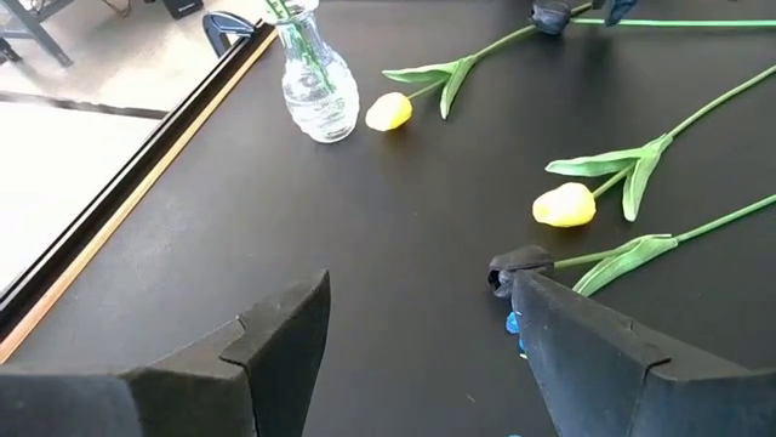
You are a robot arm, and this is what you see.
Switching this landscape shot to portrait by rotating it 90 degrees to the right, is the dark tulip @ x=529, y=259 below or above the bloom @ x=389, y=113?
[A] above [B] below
B
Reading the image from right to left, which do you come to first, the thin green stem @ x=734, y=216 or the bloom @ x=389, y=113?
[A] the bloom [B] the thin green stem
B
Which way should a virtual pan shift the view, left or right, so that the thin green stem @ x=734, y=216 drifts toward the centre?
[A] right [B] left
A
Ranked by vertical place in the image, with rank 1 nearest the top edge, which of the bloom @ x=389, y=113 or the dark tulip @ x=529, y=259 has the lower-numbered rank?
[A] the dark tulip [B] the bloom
B
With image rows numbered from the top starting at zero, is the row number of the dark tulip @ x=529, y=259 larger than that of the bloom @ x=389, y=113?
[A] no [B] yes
B
